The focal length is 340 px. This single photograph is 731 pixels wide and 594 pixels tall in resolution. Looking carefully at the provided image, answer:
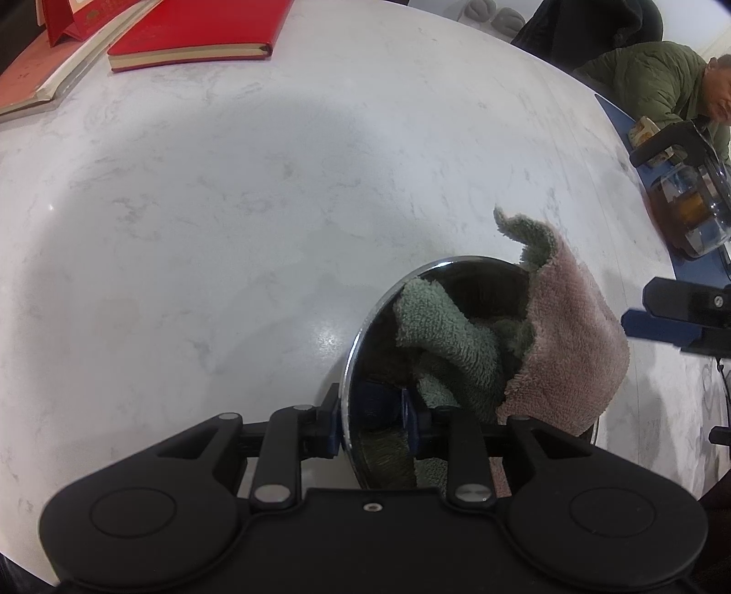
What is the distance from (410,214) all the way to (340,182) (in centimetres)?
5.2

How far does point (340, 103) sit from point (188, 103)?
4.97 inches

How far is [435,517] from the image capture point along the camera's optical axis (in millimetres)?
55

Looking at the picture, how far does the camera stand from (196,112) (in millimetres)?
204

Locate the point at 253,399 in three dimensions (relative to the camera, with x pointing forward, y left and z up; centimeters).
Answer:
(16.3, 6.1, -4.4)

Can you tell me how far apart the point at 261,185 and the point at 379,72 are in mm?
178

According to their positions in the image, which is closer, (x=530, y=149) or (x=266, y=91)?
(x=266, y=91)

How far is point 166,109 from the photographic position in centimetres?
19.9

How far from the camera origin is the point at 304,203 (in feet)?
0.664

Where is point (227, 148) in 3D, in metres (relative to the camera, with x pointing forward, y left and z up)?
(0.201, 0.101, 0.116)

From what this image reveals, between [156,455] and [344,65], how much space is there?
0.330 metres

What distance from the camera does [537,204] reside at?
10.18 inches

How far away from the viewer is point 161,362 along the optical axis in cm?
15.5

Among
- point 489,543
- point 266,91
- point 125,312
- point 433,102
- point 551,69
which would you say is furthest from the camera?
point 551,69

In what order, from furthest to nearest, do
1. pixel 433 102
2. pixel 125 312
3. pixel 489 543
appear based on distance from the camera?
pixel 433 102
pixel 125 312
pixel 489 543

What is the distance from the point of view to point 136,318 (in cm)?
15.7

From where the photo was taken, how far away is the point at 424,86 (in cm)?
27.2

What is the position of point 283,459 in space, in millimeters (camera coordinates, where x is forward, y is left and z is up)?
(74, 22, -35)

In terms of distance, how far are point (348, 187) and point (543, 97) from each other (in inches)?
13.16

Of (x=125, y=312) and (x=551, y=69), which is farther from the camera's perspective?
(x=551, y=69)

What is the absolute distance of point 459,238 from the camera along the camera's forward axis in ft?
0.735

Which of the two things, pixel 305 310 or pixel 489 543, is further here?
pixel 305 310

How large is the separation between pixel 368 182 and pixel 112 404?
0.693 ft
